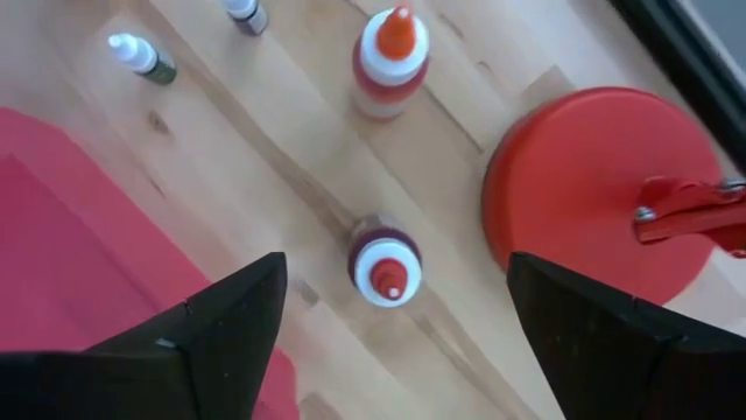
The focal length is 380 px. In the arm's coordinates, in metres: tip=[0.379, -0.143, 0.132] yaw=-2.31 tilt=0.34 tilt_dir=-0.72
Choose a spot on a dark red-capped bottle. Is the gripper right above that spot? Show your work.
Dark red-capped bottle: pixel (381, 266)
Spot straight below the gripper: (398, 252)
Offset right in the picture ≈ -0.006 m
Offset up in the picture ≈ -0.005 m
Picture right, in the arm's axes = (cos(yaw), sin(yaw)) = (cos(-2.31), sin(-2.31)) = (-0.674, -0.739)
Picture up, in the arm's axes = (-sin(yaw), cos(yaw)) = (0.739, -0.674)
Move = offset right × picture right + offset up × picture up = -0.006 × (-0.674, -0.739) + (-0.005) × (0.739, -0.674) = (0.000, 0.008) m
New position = tip + move = (0.379, -0.143) + (0.000, 0.008) = (0.379, -0.135) m
Distance to move = √(0.000² + 0.008²) = 0.008 m
Lined up (within 0.02 m)? 0.008 < 0.02, so yes
